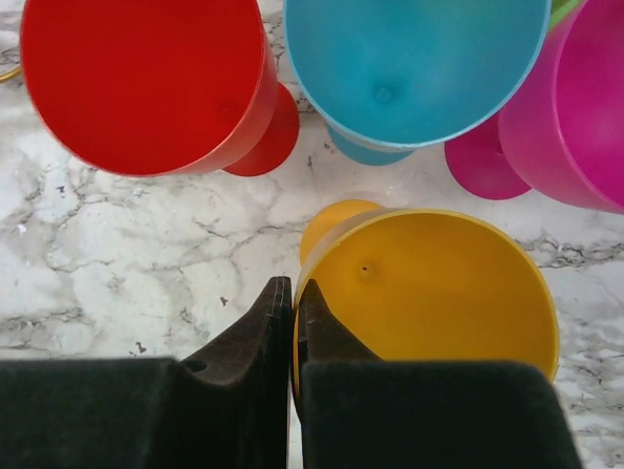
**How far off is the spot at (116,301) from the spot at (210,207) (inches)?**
4.2

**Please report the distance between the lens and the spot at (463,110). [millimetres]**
148

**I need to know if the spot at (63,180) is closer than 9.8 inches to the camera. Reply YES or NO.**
NO

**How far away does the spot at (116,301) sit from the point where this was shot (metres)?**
0.321

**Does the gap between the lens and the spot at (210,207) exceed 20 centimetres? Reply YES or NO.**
YES

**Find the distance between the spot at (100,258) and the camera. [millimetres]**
319

